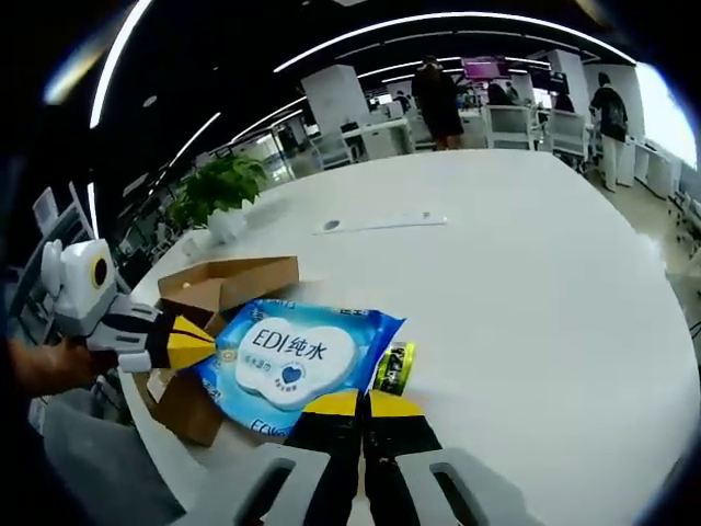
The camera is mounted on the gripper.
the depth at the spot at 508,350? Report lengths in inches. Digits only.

7

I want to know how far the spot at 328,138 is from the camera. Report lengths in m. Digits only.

2.79

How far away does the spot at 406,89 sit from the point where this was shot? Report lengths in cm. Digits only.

433

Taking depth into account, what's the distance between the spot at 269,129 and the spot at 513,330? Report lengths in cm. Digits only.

667

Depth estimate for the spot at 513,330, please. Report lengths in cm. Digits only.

20

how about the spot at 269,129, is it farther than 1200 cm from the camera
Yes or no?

no

